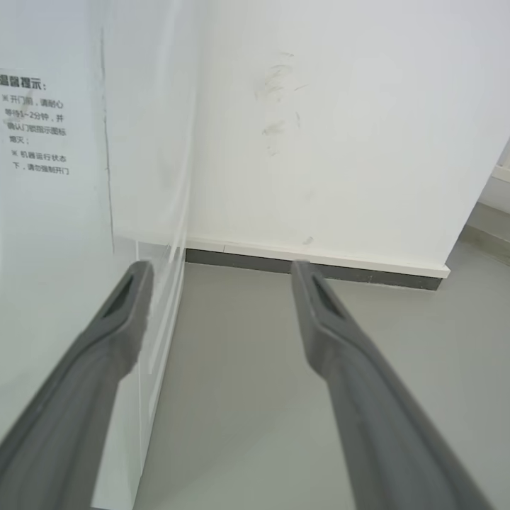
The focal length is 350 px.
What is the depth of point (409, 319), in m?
0.82
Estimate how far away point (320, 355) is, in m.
0.09
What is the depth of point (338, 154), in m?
0.75
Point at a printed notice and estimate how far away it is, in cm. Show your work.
Pixel: (32, 108)
Edges: (28, 73), (35, 172)
Apparent size = √((35 − 28)² + (172 − 73)²) = 99 px
Real size ≈ 4.7 cm
Distance = focal length × real size / apparent size = 350 × 4.7 / 99 = 16.6 cm
